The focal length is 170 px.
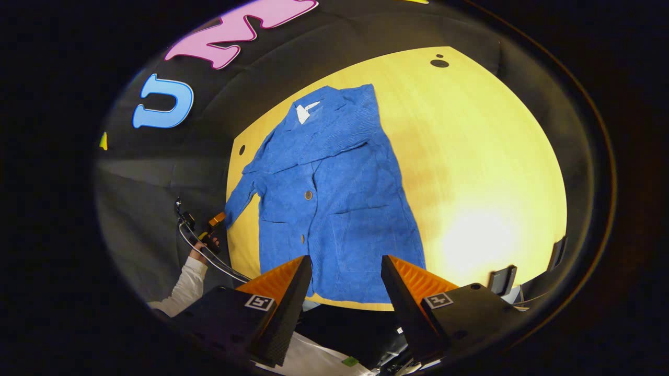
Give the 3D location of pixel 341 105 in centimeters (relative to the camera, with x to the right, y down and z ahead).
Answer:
(1.5, -24.8, 37.3)

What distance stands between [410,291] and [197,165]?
3.566ft

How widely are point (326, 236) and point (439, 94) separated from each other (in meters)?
0.44

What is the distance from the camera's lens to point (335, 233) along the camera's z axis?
0.33 meters

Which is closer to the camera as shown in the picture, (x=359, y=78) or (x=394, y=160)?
(x=394, y=160)

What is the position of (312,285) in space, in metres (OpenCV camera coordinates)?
(-0.053, 0.244, 0.330)

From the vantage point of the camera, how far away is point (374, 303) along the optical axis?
10.47 inches

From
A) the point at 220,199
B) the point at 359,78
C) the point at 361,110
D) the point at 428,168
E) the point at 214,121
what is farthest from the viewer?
the point at 220,199

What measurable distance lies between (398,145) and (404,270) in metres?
0.27

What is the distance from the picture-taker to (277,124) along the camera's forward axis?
548mm

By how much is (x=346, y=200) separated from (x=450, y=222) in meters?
0.20

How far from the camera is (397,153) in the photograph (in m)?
0.30

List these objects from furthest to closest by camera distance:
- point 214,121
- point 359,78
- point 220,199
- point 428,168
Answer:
1. point 220,199
2. point 214,121
3. point 359,78
4. point 428,168

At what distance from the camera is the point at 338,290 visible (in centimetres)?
30.7

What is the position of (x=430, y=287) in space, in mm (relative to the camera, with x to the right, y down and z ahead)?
(59, 68, 77)

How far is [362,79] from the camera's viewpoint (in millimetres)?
381

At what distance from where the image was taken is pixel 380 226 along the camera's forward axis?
289 mm

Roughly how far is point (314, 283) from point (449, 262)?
284mm

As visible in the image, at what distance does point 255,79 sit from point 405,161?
54.6cm

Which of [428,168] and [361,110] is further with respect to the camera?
[361,110]

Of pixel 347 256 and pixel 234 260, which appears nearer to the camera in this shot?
pixel 347 256

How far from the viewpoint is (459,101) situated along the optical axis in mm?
231

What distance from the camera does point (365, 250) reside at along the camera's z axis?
29.7 cm
